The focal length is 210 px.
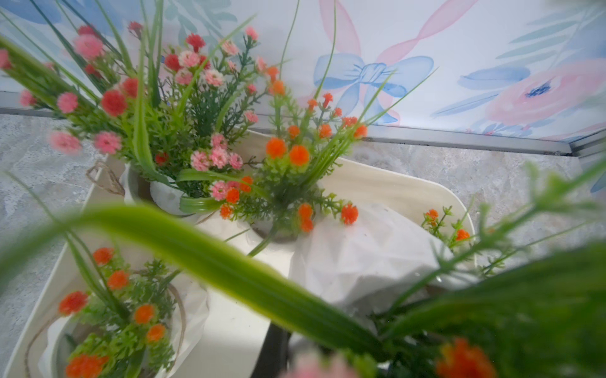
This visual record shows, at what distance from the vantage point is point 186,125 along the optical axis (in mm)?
122

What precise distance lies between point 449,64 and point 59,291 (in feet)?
1.401

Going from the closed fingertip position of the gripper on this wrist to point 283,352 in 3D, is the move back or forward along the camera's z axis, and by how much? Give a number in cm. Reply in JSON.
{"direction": "back", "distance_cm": 2.9}

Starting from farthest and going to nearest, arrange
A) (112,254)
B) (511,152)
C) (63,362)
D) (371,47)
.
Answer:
(511,152), (371,47), (63,362), (112,254)

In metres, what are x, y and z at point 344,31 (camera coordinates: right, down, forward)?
(0.046, -0.151, 0.213)

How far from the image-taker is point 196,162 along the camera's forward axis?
0.380ft

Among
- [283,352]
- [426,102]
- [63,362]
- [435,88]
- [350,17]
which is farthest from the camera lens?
[426,102]

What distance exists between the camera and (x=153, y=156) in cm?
12.3

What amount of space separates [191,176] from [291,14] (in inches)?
6.74

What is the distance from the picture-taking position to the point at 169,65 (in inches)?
4.73

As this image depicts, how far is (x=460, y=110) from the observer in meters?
0.329

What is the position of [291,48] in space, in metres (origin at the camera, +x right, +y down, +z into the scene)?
(-0.008, -0.144, 0.228)

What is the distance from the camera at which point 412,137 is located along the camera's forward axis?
34.7 centimetres

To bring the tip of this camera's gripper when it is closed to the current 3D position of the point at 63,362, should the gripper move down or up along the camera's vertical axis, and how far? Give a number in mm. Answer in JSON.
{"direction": "down", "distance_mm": 59}

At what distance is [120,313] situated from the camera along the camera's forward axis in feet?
0.359

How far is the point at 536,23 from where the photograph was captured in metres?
0.211

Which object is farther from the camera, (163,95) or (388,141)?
(388,141)

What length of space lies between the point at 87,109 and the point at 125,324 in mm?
105

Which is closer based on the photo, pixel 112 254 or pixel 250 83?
pixel 112 254

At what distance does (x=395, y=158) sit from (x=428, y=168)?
0.186ft

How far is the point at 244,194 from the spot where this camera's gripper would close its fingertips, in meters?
0.068

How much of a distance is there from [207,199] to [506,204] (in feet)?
1.471

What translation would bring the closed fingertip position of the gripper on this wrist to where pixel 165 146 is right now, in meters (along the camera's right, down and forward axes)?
(-0.075, -0.074, 0.023)

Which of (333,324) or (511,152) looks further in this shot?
(511,152)

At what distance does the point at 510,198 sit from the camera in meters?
0.348

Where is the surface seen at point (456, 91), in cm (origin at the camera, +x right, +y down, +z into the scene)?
(21.7, -13.0, 29.3)

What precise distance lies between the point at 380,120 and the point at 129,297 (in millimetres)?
358
